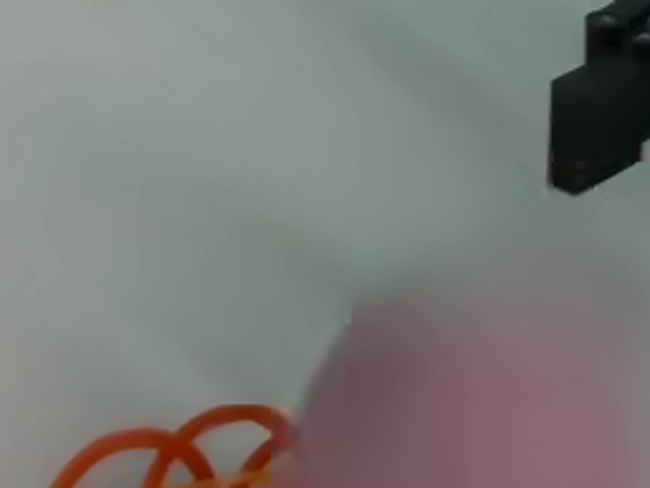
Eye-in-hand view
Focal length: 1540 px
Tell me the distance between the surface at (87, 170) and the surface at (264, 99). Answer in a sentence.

The segment joining the surface at (87, 170) and the surface at (264, 99) has a length of 11 cm.

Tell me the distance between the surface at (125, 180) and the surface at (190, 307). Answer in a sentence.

The segment joining the surface at (125, 180) and the surface at (190, 307) has a length of 6 cm.

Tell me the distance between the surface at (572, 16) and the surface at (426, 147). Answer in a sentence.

The segment joining the surface at (572, 16) and the surface at (426, 147) has a length of 25 cm.

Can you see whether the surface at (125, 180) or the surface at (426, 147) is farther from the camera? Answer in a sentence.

Of the surface at (125, 180) and the surface at (426, 147), the more remote from the camera is the surface at (426, 147).

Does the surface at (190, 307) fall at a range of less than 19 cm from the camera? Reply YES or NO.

NO

